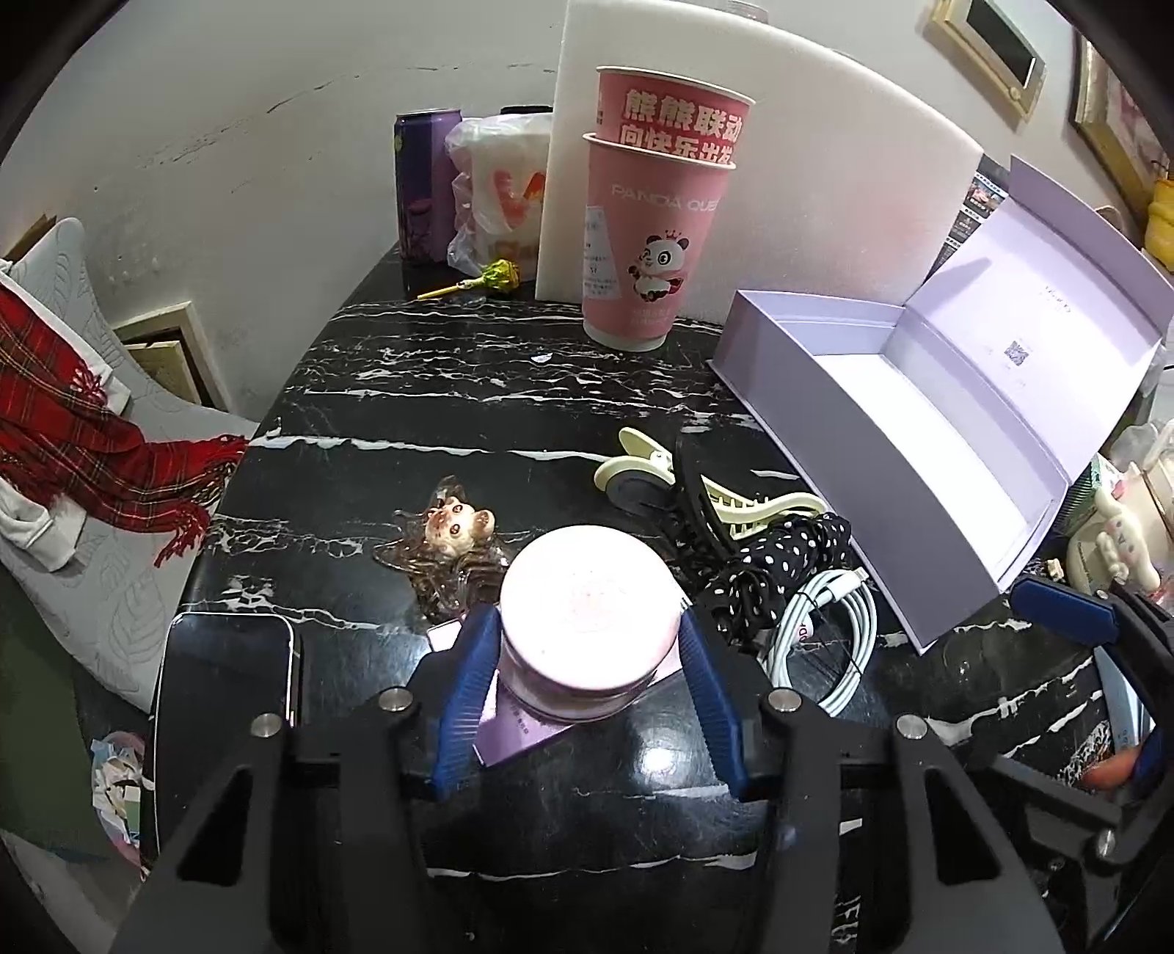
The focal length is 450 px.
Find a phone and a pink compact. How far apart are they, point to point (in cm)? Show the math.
Phone: at (230, 667), depth ≈ 12.2 cm
Pink compact: at (588, 597), depth ≈ 11.6 cm
Difference in the image plane ≈ 14.1 cm
Depth difference = 12.2 - 11.6 = 0.6 cm
Total distance = √(difference in the image plane² + depth difference²) = √(14.1² + 0.6²) = 14.1 cm
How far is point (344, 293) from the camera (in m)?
0.517
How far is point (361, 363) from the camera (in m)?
0.248
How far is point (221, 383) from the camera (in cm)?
60.7
